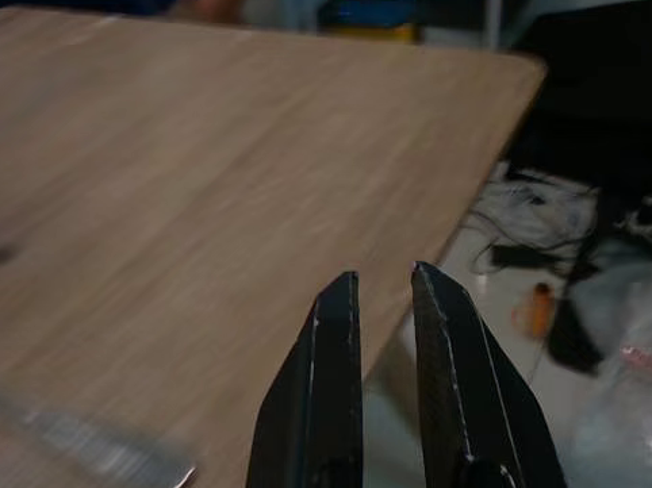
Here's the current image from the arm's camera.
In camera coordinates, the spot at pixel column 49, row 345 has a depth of 0.284 metres.
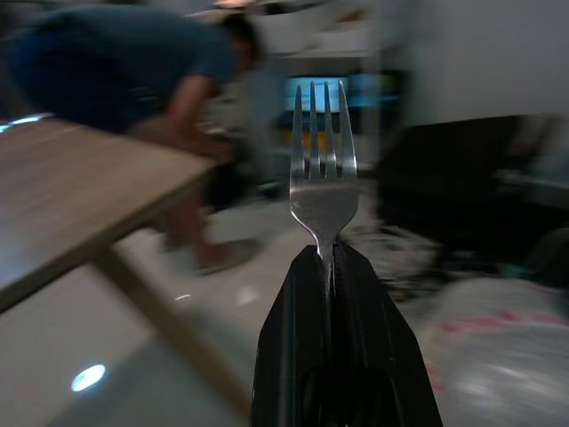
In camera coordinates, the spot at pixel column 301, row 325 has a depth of 0.071 metres.
